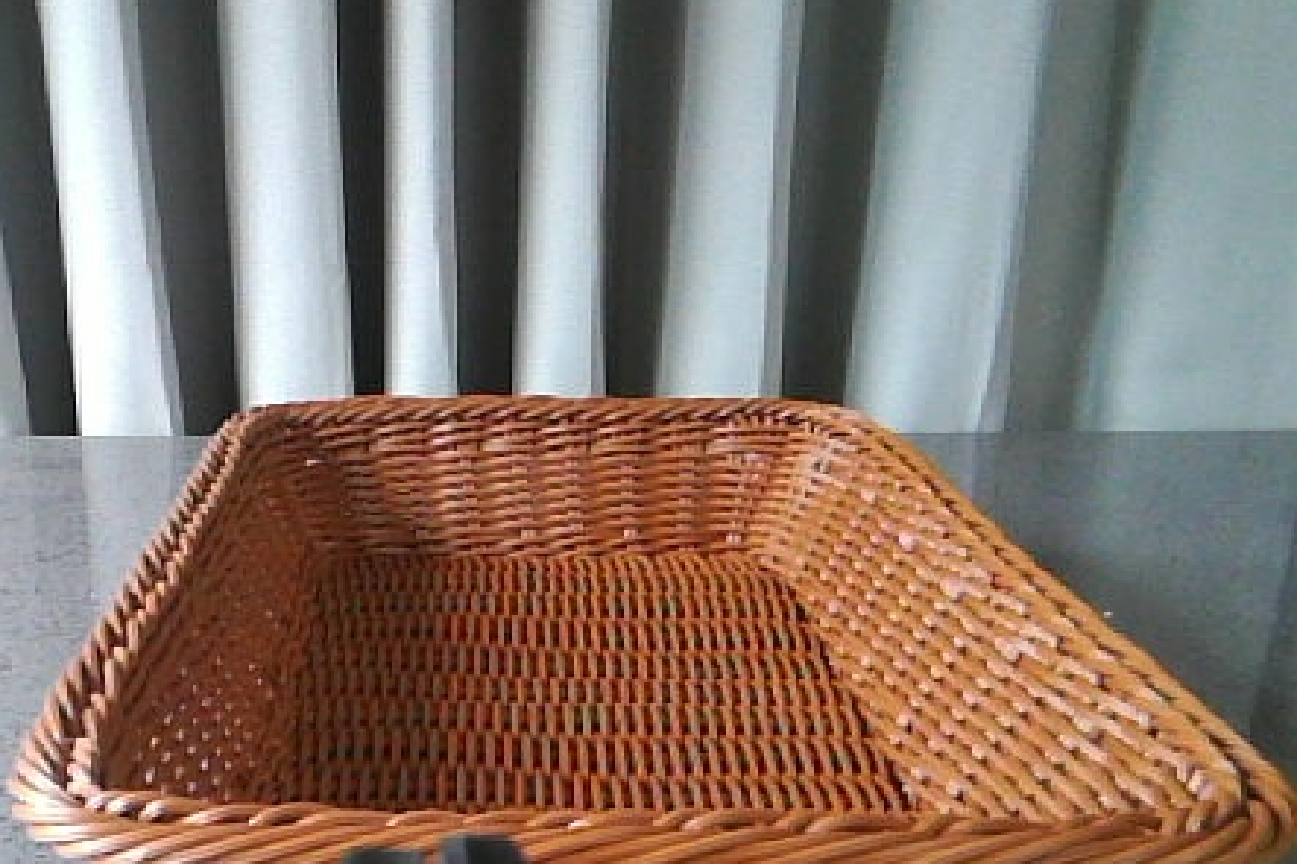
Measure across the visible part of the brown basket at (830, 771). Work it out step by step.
Actual size ≈ 24.1 cm
Opposite edges: (40, 721), (1237, 736)
Apparent size = √((1237 − 40)² + (736 − 721)²) = 1197 px
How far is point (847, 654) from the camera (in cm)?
45.3
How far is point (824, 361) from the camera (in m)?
0.81
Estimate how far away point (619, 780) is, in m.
0.39
